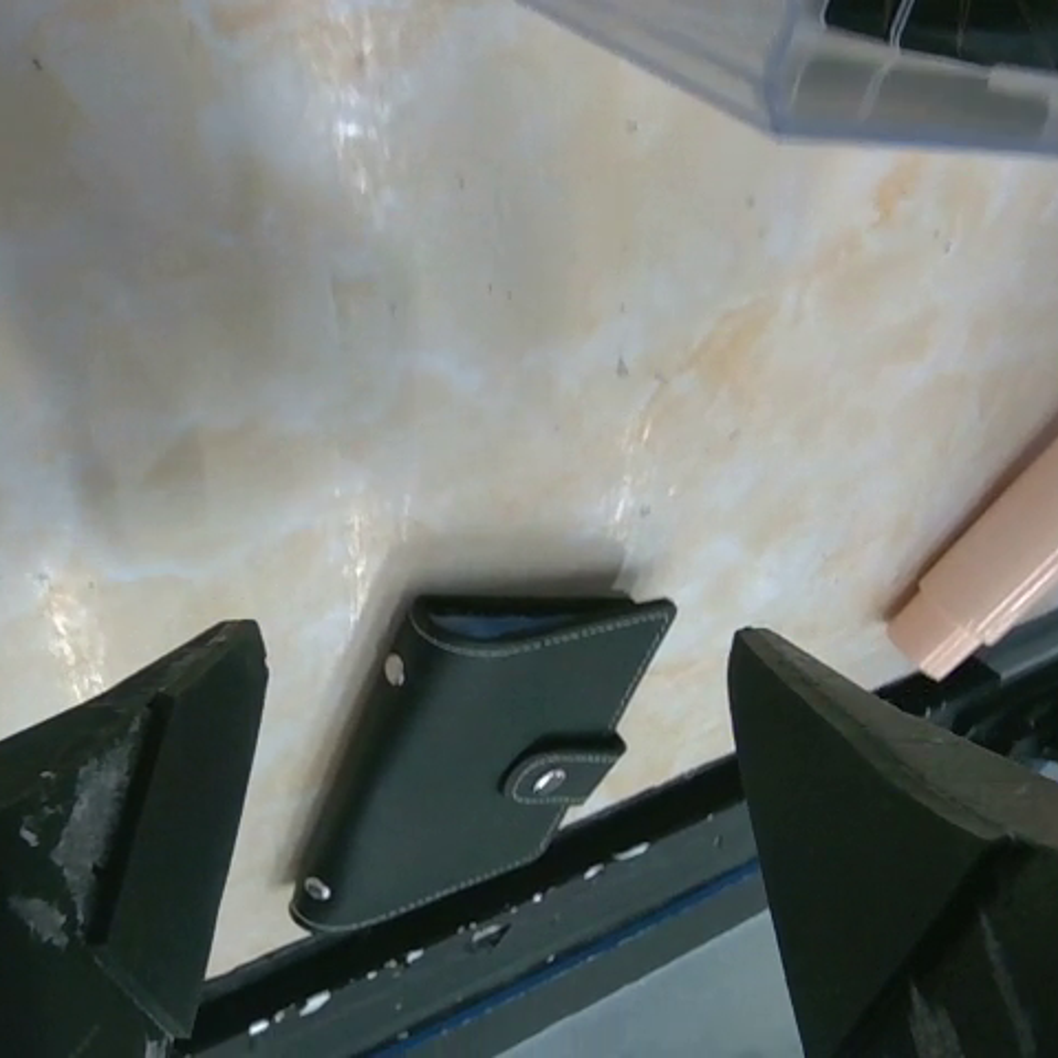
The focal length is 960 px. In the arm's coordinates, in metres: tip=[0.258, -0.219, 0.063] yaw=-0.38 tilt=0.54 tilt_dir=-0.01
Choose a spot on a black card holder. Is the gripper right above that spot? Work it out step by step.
Black card holder: at (490, 748)
Where the gripper would land: (361, 482)
Offset right in the picture ≈ 0.022 m
Offset up in the picture ≈ -0.080 m
Picture right, in the arm's axes = (cos(yaw), sin(yaw)) = (cos(-0.38), sin(-0.38)) = (0.929, -0.371)
Picture up, in the arm's axes = (-sin(yaw), cos(yaw)) = (0.371, 0.929)
Move = offset right × picture right + offset up × picture up = 0.022 × (0.929, -0.371) + (-0.080) × (0.371, 0.929) = (-0.009, -0.082) m
Target = tip + move = (0.258, -0.219) + (-0.009, -0.082) = (0.249, -0.301) m
Distance to move = √((-0.009)² + (-0.082)²) = 0.082 m
Lined up (within 0.02 m)? 0.082 ≥ 0.02, so no
